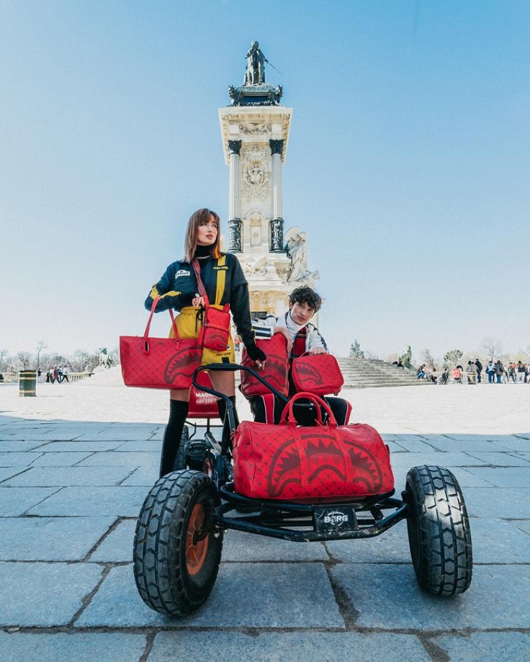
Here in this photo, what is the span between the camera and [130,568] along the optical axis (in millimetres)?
1983

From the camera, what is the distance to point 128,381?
2.41m

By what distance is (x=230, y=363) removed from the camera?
2549 millimetres

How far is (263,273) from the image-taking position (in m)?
27.7

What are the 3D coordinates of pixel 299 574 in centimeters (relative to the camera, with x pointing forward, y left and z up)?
(189, -15, -105)

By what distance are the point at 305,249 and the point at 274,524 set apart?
28491 mm

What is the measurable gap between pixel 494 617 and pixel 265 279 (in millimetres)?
26205

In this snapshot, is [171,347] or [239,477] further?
[171,347]

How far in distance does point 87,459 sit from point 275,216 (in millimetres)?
26030

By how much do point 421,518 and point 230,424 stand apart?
1.02 meters

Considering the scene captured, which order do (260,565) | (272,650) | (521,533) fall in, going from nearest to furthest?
(272,650)
(260,565)
(521,533)

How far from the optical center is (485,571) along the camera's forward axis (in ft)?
6.37

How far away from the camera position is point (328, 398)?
2.59 metres

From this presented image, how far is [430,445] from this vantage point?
5.19m

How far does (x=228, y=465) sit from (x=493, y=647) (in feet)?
4.17

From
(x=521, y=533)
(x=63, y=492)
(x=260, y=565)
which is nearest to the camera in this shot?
(x=260, y=565)

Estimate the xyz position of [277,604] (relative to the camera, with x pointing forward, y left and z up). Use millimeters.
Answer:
(1636, -48, -1017)

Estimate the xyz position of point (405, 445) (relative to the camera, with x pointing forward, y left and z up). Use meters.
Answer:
(5.16, -1.64, -1.35)

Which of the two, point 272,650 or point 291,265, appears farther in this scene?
point 291,265

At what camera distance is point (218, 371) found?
2.70 m

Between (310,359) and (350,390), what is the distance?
613 inches

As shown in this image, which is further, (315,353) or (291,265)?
(291,265)

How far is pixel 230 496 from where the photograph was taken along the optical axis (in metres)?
1.76
